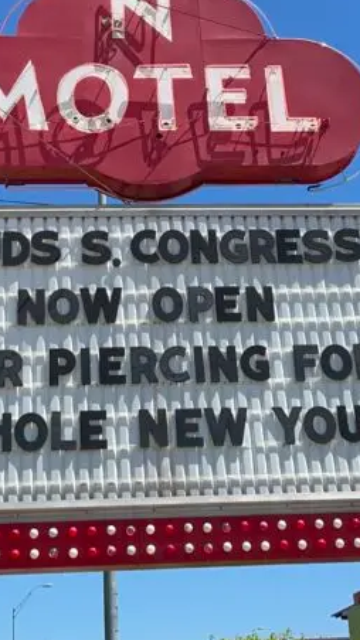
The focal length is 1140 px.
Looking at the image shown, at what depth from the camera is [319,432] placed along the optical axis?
7.65 m

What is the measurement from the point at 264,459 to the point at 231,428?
0.29 m

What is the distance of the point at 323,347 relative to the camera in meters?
7.92

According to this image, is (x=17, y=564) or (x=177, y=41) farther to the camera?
(x=177, y=41)

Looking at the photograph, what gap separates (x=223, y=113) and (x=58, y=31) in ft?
4.92

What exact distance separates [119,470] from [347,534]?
149 centimetres

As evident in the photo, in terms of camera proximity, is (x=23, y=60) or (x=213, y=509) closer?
(x=213, y=509)

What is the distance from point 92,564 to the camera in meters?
7.05

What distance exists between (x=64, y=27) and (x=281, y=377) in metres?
3.46

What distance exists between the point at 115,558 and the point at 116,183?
10.00ft

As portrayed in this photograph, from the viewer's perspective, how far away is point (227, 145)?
29.6 feet

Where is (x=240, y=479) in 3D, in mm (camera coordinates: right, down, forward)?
(380, 995, 7399)

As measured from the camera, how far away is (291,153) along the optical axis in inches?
357

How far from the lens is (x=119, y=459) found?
7355 millimetres

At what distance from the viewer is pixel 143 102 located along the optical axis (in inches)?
357

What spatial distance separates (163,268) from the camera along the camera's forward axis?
7944 mm

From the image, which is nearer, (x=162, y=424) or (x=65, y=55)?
(x=162, y=424)

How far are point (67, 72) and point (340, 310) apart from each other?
293 centimetres

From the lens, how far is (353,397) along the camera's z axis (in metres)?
7.80

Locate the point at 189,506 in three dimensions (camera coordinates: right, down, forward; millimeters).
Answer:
(56, 1139, 7256)

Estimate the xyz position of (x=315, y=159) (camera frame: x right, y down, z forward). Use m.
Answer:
(1.09, -1.29, 9.08)
